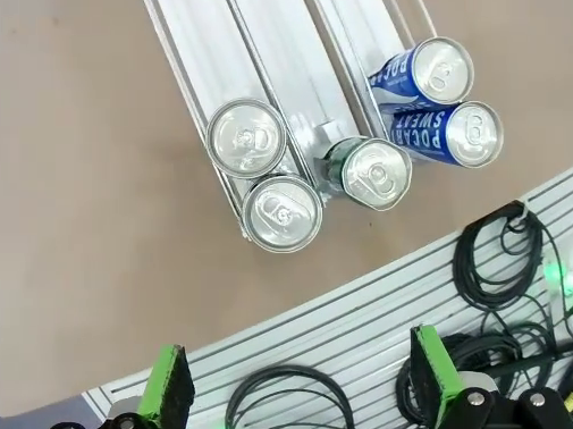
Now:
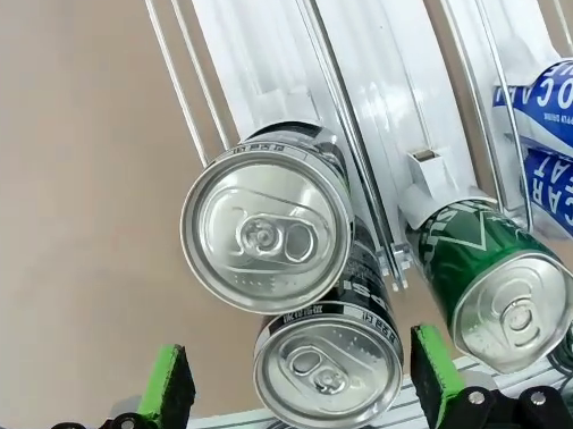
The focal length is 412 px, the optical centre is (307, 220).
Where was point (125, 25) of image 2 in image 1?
[127, 58]
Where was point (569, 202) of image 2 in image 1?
[413, 133]
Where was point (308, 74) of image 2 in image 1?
[250, 83]
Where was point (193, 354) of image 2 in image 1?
[181, 293]
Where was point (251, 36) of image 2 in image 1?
[213, 62]
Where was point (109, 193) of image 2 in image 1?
[117, 174]
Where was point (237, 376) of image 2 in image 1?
[216, 306]
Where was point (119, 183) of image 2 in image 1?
[125, 166]
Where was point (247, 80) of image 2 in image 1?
[212, 89]
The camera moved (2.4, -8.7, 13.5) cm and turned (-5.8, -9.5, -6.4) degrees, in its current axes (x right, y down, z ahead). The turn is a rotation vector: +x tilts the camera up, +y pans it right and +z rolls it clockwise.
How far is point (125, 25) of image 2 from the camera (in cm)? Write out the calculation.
Match in image 1: (127, 58)
Lens distortion: too large to triangulate
Depth by eye: about 24.2 cm
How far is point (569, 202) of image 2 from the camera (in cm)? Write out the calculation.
Match in image 1: (413, 133)
Lens distortion: too large to triangulate
Depth by eye: about 18.3 cm
